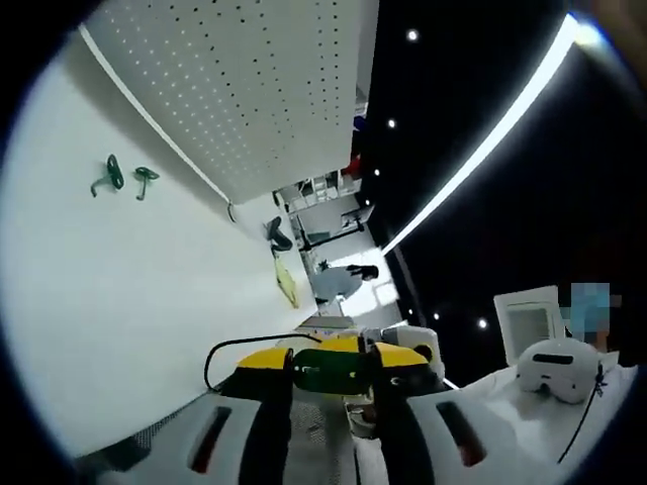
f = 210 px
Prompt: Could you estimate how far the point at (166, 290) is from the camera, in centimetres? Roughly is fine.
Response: Around 22 cm.

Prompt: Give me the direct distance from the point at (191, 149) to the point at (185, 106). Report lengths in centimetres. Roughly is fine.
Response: Roughly 11 cm in a straight line.

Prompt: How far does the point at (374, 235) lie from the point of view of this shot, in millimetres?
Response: I'd estimate 6077 mm.

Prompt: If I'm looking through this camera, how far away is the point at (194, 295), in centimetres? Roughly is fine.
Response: It's roughly 28 cm from the lens.

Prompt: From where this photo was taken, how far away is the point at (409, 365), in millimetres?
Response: Maybe 76 mm.

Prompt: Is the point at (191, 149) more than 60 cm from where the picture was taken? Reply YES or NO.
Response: NO

